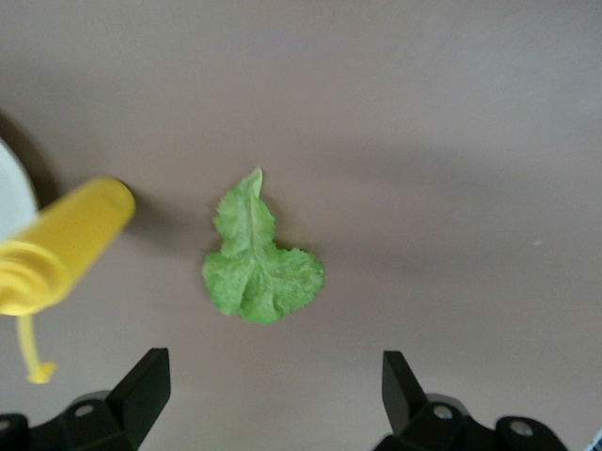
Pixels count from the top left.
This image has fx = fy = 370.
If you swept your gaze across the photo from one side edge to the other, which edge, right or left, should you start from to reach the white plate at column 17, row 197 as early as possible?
left

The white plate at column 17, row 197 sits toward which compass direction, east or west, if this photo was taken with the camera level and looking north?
west

